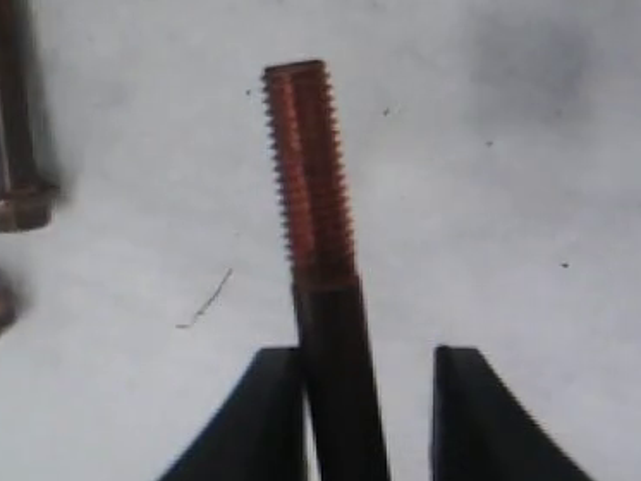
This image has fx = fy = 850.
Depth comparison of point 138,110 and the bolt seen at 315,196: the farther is point 138,110.
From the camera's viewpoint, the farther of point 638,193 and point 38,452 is point 38,452.
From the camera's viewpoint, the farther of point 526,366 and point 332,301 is point 526,366.
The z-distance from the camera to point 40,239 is 233 millimetres.
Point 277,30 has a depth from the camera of 203 millimetres.
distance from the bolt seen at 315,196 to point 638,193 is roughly 120 millimetres
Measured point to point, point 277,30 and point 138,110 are 42 millimetres apart.
